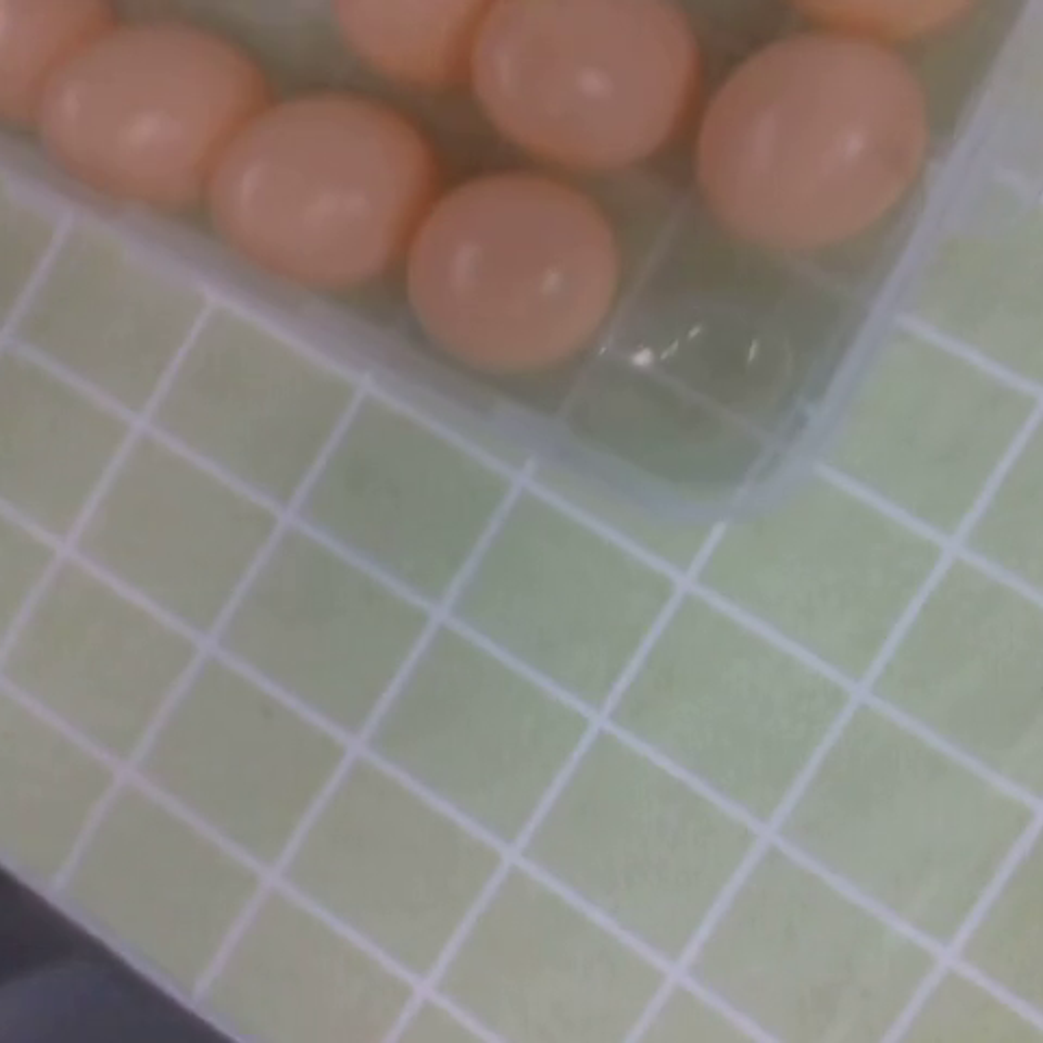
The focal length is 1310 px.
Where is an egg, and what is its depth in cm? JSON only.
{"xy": [815, 131], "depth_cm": 27.1}
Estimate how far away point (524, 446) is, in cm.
31.9
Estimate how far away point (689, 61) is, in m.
0.29
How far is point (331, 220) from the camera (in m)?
0.29
